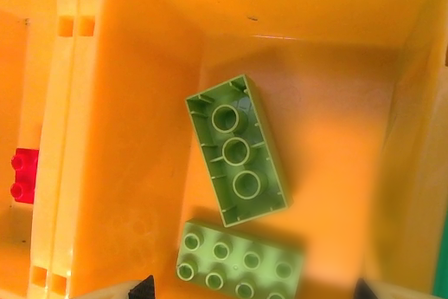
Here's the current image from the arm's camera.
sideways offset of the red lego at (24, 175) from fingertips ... Left: 12.9 centimeters.
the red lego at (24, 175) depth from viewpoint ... 19.2 centimeters.
